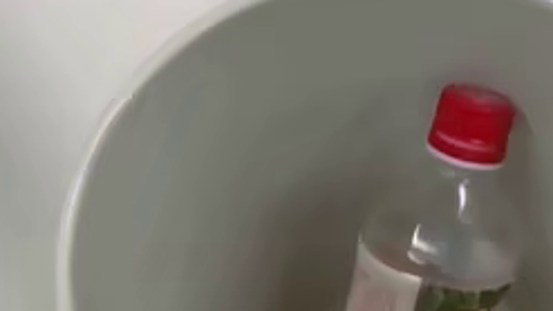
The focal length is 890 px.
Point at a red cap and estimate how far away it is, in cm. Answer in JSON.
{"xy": [462, 119], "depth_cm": 34.2}
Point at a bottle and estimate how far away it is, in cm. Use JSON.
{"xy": [426, 289], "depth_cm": 34.9}
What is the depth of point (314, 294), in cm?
47.4
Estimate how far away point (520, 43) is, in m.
0.329
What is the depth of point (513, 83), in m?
0.348
